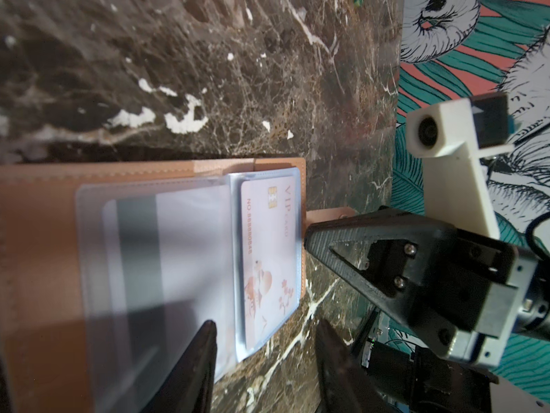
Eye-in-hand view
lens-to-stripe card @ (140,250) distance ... 7.7cm
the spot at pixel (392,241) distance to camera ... 16.6cm
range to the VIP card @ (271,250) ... 14.0cm
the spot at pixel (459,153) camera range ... 15.1cm
